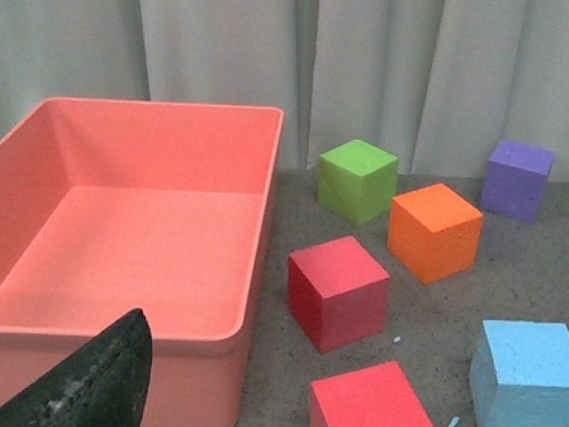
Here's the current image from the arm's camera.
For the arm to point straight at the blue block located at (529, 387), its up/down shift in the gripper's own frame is 21.7 centimetres down.
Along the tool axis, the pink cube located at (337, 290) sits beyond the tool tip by 28.9 centimetres.
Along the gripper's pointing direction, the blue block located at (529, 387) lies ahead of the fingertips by 20.2 centimetres.
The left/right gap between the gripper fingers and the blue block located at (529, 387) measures 11.0 centimetres right.
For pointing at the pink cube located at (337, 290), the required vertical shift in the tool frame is down.
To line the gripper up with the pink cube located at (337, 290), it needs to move 1.3 centimetres left.
